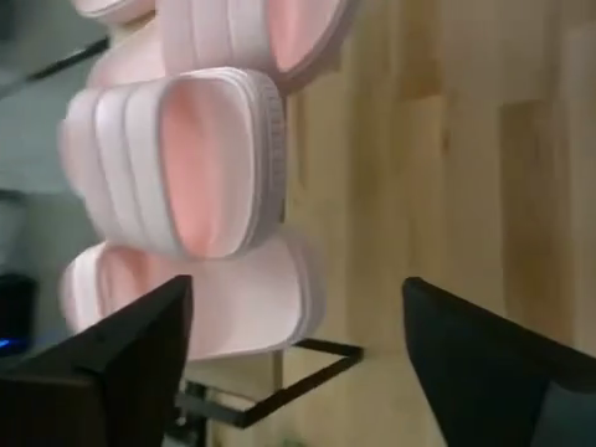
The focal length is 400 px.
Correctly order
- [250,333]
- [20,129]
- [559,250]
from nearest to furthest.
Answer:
[250,333] → [559,250] → [20,129]

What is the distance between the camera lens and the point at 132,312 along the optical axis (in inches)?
3.12

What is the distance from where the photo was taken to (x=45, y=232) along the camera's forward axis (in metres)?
2.39

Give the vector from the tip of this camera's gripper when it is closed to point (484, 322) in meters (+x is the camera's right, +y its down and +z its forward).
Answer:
(0.035, -0.001, -0.029)

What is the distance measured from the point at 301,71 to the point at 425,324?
16.3cm

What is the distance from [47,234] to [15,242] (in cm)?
45.1

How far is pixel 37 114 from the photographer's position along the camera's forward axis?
99.87 inches

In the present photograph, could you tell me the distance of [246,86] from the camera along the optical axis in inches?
7.11

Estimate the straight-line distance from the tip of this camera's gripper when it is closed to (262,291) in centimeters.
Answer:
12.6

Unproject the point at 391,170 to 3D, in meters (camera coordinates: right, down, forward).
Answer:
(0.087, -0.049, 0.385)

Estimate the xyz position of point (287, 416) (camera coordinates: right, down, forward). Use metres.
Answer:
(-0.012, 0.207, 0.428)

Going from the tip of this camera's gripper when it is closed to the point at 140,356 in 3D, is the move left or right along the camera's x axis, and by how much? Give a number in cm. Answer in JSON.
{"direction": "left", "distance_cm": 3.0}

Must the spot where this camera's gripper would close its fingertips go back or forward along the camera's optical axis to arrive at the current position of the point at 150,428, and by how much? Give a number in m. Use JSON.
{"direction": "back", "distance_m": 0.034}

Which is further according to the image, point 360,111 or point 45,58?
point 45,58

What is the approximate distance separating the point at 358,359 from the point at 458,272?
0.401ft

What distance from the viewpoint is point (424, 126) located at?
372 mm

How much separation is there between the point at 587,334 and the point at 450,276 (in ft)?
0.33

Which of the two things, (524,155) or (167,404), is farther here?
(524,155)

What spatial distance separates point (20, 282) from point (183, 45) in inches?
105.02

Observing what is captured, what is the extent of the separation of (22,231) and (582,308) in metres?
3.05

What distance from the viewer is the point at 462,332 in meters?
0.08

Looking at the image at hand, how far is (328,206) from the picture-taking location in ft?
1.37

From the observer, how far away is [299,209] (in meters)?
0.44

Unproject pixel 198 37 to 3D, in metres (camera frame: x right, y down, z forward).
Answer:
(-0.058, -0.107, 0.228)

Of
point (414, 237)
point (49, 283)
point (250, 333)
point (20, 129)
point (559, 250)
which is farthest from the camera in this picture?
point (20, 129)

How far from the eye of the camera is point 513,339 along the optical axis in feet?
0.24

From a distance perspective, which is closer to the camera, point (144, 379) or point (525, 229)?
point (144, 379)
